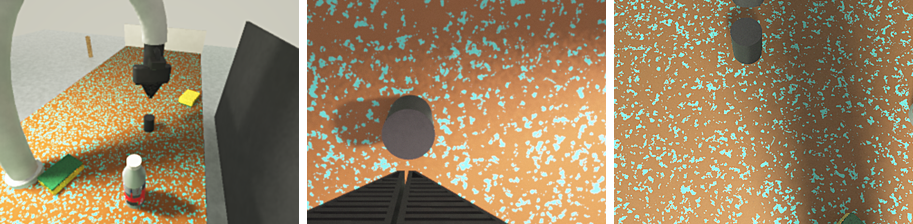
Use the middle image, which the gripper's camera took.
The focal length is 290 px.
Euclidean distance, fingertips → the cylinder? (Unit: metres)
0.086
